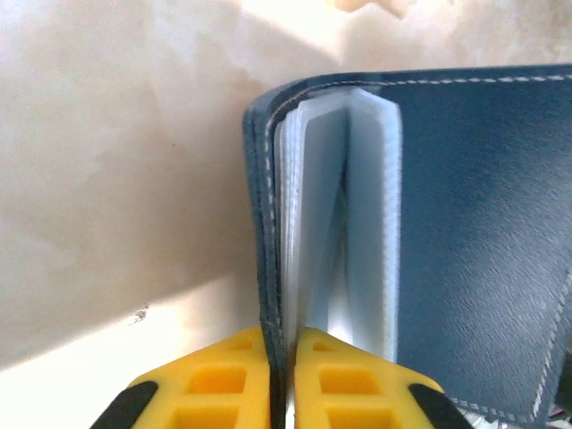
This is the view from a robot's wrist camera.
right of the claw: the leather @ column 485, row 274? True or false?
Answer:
True.
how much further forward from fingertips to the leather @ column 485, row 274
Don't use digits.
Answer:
One centimetre.
